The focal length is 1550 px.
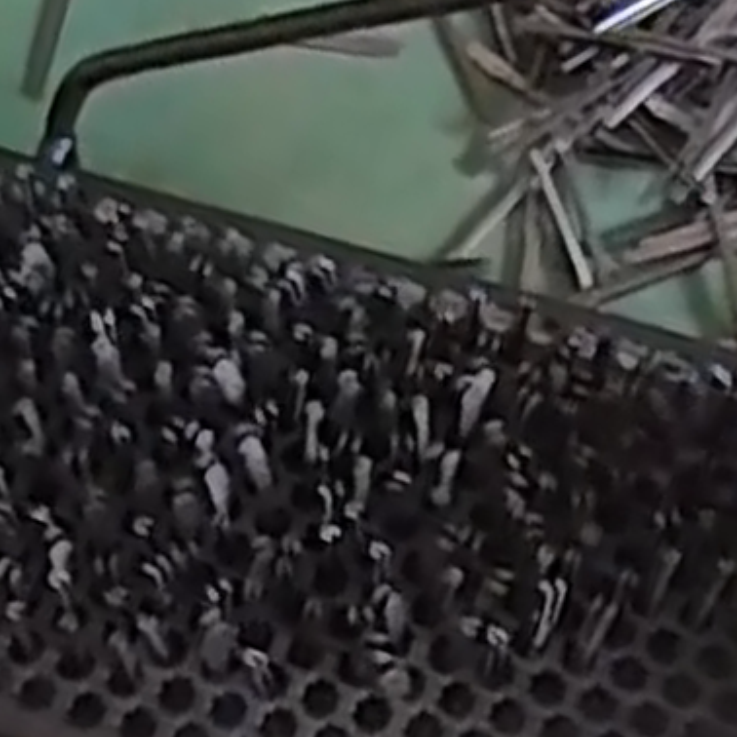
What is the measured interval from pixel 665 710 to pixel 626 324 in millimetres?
143

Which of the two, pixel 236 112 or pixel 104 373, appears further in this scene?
pixel 236 112

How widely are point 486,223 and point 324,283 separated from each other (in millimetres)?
113

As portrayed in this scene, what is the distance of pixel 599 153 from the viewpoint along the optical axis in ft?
1.589

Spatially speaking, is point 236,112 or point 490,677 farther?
point 236,112

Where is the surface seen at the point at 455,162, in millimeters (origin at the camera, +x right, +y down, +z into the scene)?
(28, -66, 495)

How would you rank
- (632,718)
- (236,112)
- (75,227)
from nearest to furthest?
(632,718), (75,227), (236,112)

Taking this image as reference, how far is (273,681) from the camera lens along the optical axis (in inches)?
13.59

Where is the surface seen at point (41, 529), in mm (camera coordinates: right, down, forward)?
(-72, 35, 350)

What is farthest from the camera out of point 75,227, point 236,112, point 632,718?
point 236,112

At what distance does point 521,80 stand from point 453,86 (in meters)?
0.023

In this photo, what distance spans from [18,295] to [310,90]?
15.7 cm

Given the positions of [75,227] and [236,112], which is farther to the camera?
[236,112]

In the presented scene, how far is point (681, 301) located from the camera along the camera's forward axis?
18.29 inches

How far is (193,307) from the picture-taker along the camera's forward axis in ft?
1.225

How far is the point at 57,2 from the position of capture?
20.57 inches

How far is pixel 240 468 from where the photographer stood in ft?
1.173

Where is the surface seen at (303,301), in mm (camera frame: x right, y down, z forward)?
(-16, -16, 377)

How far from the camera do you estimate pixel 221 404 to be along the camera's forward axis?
0.361 metres

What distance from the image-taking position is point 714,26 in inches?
19.45

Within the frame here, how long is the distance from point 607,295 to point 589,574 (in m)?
0.127

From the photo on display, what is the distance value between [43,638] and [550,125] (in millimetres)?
233

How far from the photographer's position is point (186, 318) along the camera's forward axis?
1.220ft
